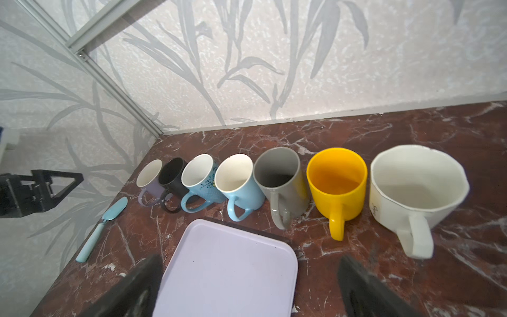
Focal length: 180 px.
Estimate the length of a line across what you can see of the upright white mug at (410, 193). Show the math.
Real span ≈ 10.9 cm
Opposite edges: (390, 229), (436, 150)
Span in pixels = √((436 - 390)² + (229 - 150)²) = 91 px
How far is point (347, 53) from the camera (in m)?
0.38
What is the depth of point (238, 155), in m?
0.37
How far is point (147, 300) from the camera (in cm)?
8.1
